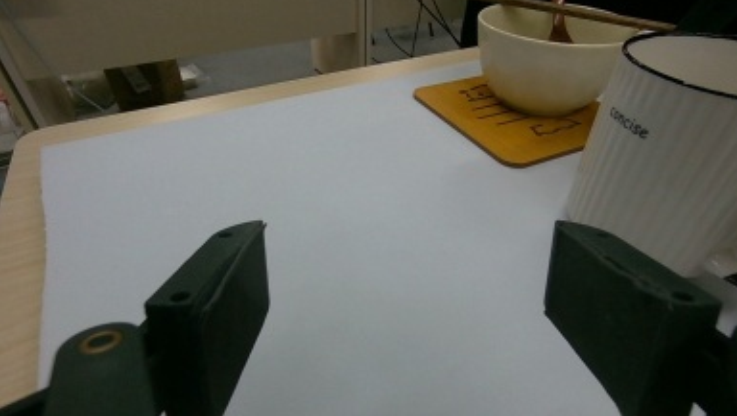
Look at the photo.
How far back from the lens is the spot at pixel (467, 415)? Reply in plain English.
15.5 centimeters.
distance camera the spot at pixel (298, 66)
Reply in plain English.
It's about 228.3 centimeters away.
How long would a straight line from the spot at pixel (298, 66) to the spot at pixel (202, 240) be? Reply in plain English.
222.2 centimeters or so.
Is the spot at pixel (189, 332) farther from the camera than the spot at pixel (202, 240), or is it the other way around? Reply in plain English.
The spot at pixel (202, 240) is more distant.
How much distance separates the camera from the spot at pixel (71, 87)? Reply in plain English.
I'd estimate 171.5 centimeters.
Between the spot at pixel (71, 87) and the spot at pixel (189, 332), what's the distance? Reply in plain English.
Just about 210.1 centimeters.
Let me know the depth of the spot at pixel (258, 393). Reply in plain English.
The spot at pixel (258, 393) sits about 16.1 centimeters away.
